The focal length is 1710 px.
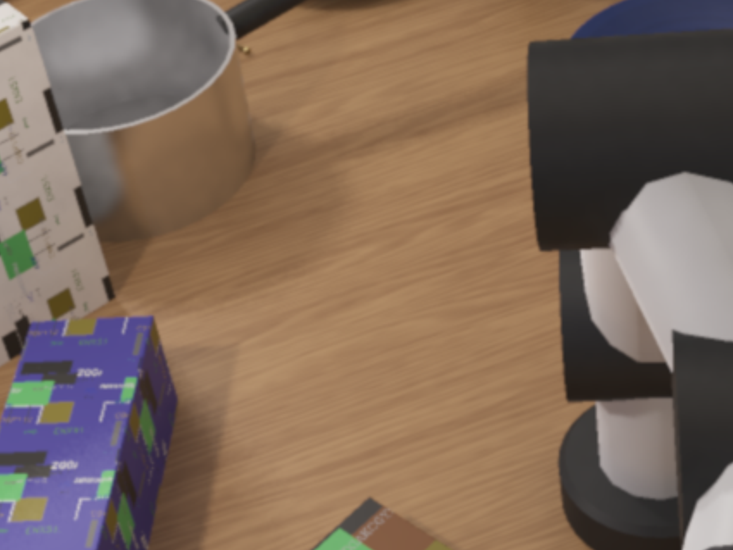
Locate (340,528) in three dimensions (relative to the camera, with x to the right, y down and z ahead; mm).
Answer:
(-14, 134, 911)

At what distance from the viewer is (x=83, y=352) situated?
0.970 m

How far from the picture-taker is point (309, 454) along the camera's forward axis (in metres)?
0.988

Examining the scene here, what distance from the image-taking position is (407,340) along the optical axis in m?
1.047

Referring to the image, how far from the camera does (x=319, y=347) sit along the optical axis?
1.053 m

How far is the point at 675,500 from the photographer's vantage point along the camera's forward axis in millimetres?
883

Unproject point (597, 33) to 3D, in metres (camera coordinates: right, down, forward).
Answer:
(0.168, -0.176, 1.241)

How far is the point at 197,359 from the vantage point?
1060mm

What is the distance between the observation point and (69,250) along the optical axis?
107.0 cm

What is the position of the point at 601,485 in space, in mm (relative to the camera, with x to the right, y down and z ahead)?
(122, 110, 897)

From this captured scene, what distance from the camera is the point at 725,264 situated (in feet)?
1.962

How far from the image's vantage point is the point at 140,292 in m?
1.115
